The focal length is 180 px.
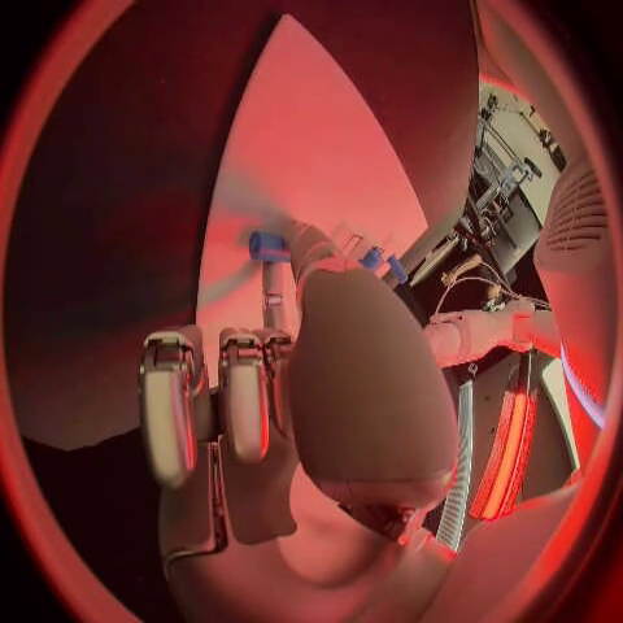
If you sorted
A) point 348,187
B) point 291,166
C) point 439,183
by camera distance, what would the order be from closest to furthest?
point 291,166
point 348,187
point 439,183

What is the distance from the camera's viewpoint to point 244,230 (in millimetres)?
100

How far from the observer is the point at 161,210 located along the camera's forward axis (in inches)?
2.46

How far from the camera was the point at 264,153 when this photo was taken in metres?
0.071

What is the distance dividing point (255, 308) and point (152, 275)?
0.104 m

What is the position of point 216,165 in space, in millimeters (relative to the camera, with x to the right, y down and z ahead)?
(-43, -54, 64)

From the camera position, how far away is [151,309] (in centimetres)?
9.7

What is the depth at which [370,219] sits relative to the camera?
17.0 cm

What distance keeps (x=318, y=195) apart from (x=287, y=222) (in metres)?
0.027

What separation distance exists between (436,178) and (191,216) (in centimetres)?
28.0

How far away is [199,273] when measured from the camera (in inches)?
4.07

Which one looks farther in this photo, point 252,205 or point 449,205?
point 449,205

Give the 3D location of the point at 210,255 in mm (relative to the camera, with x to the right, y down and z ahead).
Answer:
(-61, -28, 99)

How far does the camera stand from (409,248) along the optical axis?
352mm

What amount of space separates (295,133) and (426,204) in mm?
255

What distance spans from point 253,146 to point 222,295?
0.095 meters

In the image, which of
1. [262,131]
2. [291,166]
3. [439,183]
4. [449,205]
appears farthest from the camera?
[449,205]

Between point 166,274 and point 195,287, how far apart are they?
0.024 m

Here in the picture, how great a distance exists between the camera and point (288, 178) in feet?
0.294

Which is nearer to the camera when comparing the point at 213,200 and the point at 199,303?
the point at 213,200

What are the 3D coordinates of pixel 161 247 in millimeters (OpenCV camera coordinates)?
(-81, -28, 75)

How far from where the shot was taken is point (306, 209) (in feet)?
0.379

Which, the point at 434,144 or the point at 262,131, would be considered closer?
the point at 262,131
